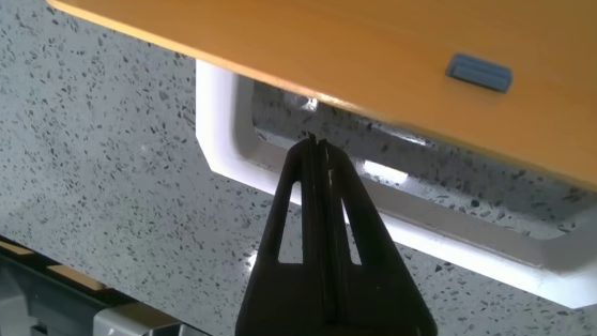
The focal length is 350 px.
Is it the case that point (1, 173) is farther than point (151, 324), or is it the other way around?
point (151, 324)

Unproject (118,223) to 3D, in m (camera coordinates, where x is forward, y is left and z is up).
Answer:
(0.214, 0.113, -0.035)

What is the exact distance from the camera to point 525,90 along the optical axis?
10.9cm

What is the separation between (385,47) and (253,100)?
0.060 m

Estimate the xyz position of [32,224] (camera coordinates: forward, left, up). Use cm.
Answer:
(24.2, 19.1, -4.0)

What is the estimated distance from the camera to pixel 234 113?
0.130 metres

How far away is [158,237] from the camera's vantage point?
0.209 metres

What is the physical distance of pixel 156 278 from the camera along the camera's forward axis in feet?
0.761

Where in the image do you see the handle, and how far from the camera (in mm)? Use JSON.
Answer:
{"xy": [269, 157], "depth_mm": 144}

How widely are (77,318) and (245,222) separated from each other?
281 mm

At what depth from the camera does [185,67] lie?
148 millimetres

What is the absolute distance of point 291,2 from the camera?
0.406 ft

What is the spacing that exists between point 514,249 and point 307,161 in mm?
94

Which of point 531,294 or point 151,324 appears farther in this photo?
point 151,324

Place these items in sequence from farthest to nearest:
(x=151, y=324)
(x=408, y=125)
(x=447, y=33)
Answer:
(x=151, y=324) → (x=447, y=33) → (x=408, y=125)

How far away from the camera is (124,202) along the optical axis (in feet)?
0.664

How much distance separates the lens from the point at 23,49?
0.548 ft

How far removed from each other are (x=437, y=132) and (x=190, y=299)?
0.690 ft
